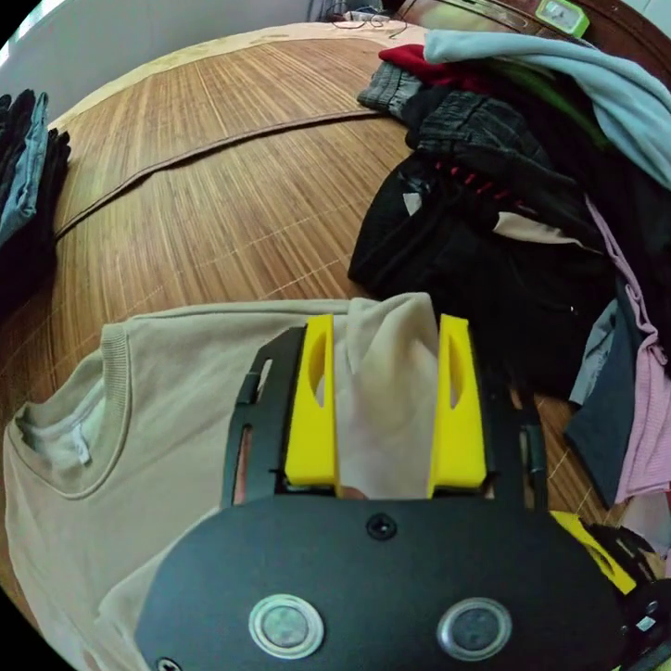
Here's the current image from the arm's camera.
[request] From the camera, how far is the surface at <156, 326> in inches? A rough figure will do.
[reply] 9 in
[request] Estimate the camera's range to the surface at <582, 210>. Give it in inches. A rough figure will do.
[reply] 10 in
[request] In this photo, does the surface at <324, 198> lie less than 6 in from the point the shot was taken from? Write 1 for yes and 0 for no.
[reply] 0
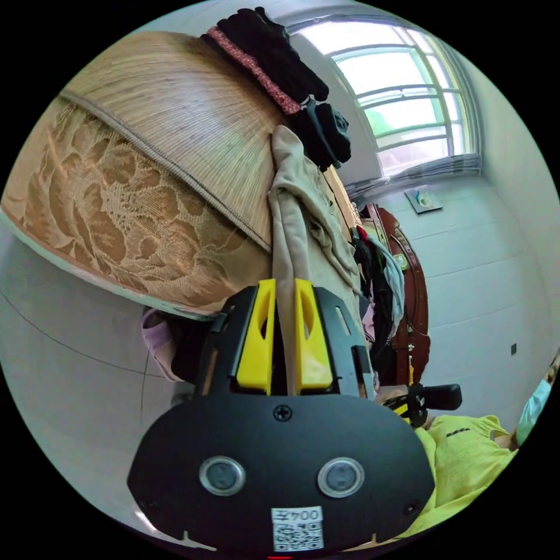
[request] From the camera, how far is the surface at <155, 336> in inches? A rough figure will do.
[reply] 20 in
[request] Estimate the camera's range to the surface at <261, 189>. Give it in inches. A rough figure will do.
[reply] 10 in
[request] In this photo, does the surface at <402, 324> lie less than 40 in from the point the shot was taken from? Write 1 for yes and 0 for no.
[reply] 0
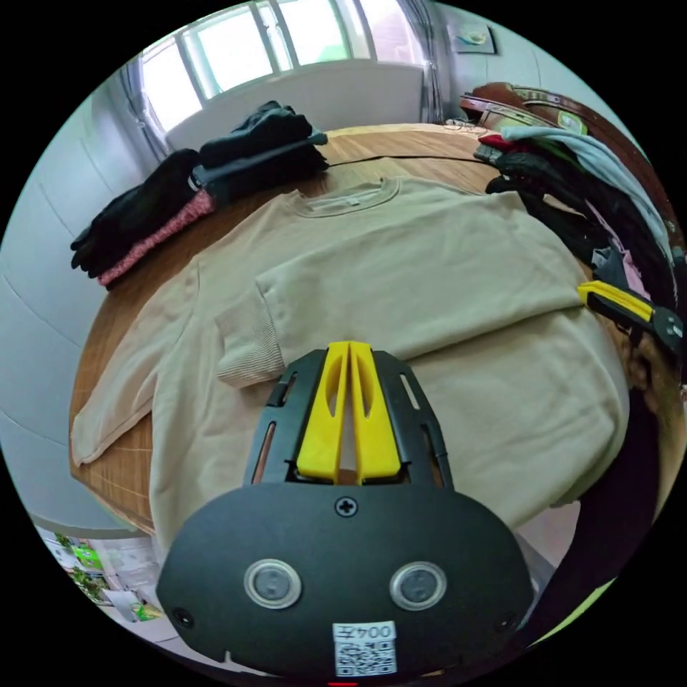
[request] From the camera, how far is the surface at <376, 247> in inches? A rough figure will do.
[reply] 10 in
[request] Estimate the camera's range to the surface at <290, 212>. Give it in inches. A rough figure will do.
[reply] 13 in
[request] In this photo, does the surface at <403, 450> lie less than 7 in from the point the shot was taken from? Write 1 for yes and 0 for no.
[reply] 1
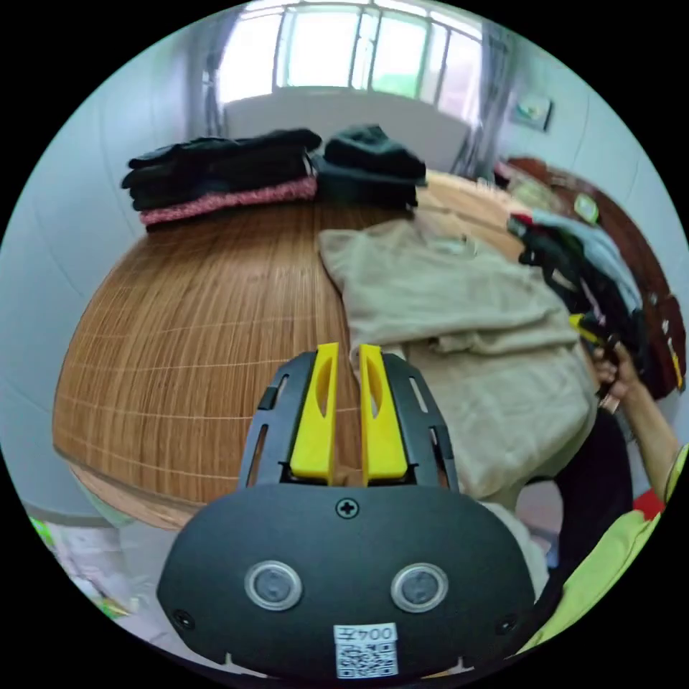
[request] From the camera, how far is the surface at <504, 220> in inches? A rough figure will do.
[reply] 32 in
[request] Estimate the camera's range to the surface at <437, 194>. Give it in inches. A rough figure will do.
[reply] 32 in
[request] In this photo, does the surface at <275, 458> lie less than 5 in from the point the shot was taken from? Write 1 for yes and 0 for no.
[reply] 1
